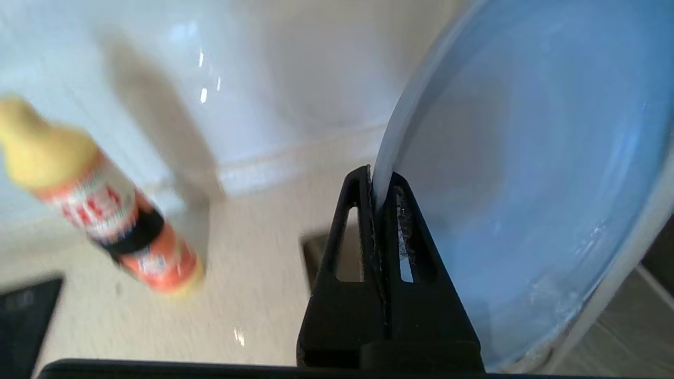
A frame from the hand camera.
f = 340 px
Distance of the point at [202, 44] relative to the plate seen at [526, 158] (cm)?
~30.6 centimeters
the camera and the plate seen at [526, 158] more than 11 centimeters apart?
yep
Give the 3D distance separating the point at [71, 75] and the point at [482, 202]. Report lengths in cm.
~38.3 centimeters
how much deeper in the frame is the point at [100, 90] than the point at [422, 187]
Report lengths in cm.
~18.2 centimeters
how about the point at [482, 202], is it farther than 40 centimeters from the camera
nope
